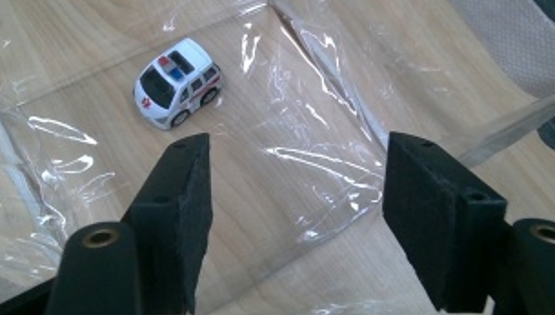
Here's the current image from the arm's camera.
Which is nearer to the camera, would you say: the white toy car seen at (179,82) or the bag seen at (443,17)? The white toy car
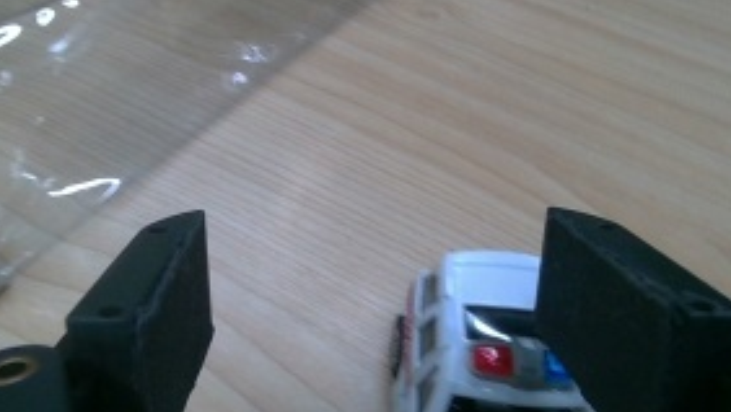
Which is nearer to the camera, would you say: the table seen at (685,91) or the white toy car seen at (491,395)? The white toy car
